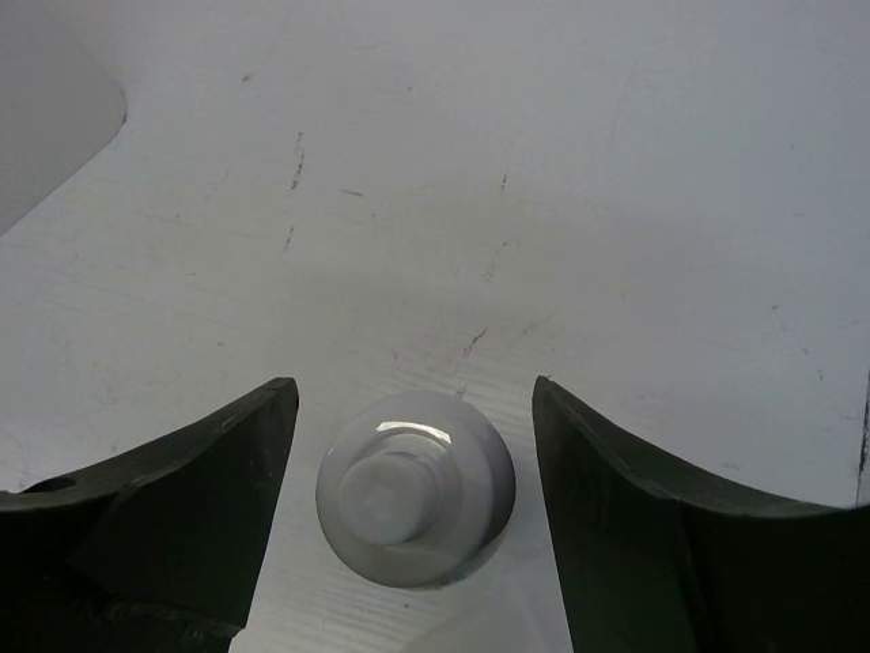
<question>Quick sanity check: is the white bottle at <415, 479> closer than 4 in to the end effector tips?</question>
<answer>yes</answer>
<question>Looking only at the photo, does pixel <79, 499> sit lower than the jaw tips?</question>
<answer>yes</answer>
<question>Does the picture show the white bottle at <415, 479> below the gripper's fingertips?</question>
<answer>yes</answer>
